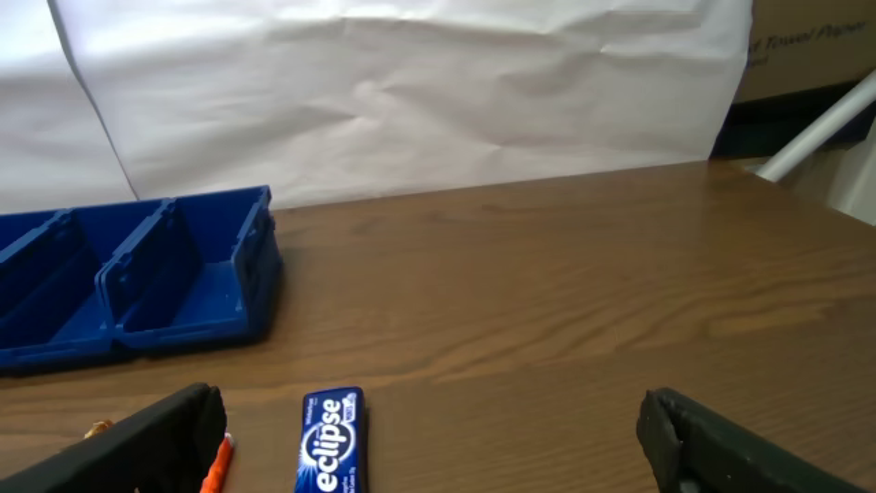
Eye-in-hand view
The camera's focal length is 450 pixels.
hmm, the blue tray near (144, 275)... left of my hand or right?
left
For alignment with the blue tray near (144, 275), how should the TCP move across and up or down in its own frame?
24.7 centimeters left, 12.0 centimeters down
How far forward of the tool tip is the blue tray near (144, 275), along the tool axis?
23.9 centimeters
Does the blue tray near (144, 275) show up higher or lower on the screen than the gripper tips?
higher
